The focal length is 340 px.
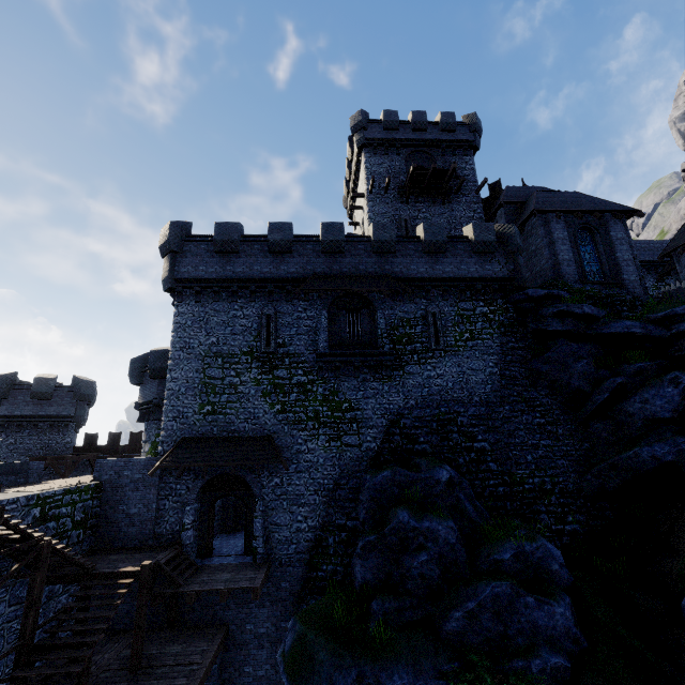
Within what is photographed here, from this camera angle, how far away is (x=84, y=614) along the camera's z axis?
35.9 ft

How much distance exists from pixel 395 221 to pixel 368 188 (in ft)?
12.2

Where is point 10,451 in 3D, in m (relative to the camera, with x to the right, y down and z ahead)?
(-26.20, 8.56, 27.00)

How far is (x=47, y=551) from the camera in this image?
10.5m

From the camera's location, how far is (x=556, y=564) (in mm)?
12727

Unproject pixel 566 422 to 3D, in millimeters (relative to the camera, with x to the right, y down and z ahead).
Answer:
(11570, 4114, 17672)

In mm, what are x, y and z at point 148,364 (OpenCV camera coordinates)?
(-13285, 1500, 23422)

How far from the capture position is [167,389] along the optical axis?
58.1ft

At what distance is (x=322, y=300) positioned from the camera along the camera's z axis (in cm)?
1947

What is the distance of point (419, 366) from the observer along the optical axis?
18.7 metres

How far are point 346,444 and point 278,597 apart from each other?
7.20 metres

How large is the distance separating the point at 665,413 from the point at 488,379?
727cm

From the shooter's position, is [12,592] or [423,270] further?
[423,270]

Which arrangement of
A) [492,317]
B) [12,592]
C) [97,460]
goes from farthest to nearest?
[492,317]
[97,460]
[12,592]

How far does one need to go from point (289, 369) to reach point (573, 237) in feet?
63.7

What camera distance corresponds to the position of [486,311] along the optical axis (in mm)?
19875

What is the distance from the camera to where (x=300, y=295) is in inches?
766

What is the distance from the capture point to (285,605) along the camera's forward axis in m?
15.2

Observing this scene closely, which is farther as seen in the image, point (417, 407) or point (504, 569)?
point (417, 407)

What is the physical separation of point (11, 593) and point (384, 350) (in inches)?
662

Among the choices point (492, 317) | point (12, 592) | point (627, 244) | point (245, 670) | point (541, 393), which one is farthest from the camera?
point (627, 244)

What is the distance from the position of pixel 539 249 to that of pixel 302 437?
1850cm

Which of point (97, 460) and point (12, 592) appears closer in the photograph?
point (12, 592)
